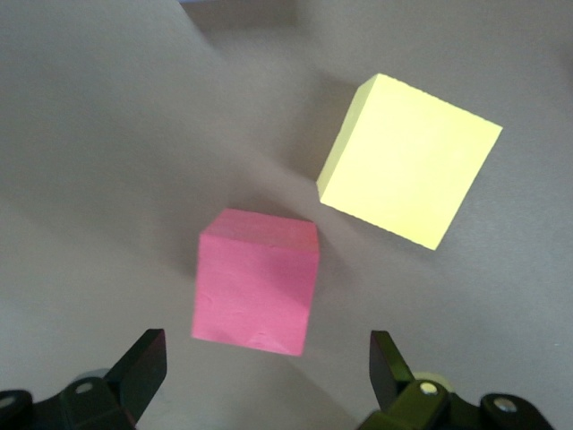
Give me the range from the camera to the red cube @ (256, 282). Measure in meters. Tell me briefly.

Along the camera's viewing axis, the red cube @ (256, 282) is 0.174 meters out.

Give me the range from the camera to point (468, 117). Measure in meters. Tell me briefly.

Along the camera's viewing axis, point (468, 117) is 0.149 meters out.

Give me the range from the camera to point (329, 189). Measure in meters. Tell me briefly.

Along the camera's viewing axis, point (329, 189) is 0.159 meters out.

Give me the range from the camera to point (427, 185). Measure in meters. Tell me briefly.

Along the camera's viewing axis, point (427, 185) is 0.157 meters out.

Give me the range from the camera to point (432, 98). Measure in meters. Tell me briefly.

Along the camera's viewing axis, point (432, 98) is 0.148 meters out.

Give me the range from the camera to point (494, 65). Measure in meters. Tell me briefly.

Along the camera's viewing axis, point (494, 65) is 0.199 meters out.

